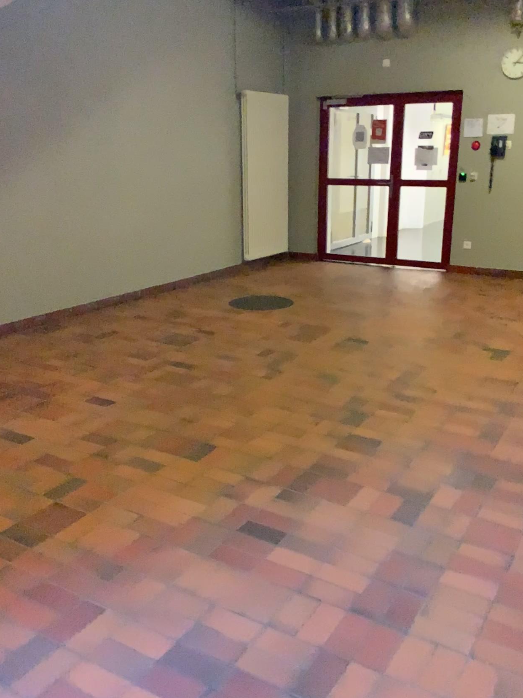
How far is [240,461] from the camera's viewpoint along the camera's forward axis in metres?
3.37

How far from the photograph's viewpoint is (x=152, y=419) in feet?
12.7

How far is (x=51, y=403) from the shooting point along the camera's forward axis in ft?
13.5

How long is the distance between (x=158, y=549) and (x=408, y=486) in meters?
1.19

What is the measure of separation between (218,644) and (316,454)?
143cm

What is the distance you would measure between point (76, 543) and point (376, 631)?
1219mm

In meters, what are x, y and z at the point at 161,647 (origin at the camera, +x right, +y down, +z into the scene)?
(-0.31, 0.94, 2.13)

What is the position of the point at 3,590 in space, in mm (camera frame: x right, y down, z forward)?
(-909, 853, 2398)

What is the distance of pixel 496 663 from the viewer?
6.73 feet

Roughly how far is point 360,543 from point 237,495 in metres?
0.63

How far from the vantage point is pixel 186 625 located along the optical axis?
2221 millimetres

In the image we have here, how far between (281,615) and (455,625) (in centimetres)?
57

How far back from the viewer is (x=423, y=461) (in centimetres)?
336

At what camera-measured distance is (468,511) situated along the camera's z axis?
2889 millimetres

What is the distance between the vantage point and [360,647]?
2.12 meters

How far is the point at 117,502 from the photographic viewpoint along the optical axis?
9.80 feet

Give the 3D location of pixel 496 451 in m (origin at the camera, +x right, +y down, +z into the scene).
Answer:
(1.22, 0.53, 3.45)
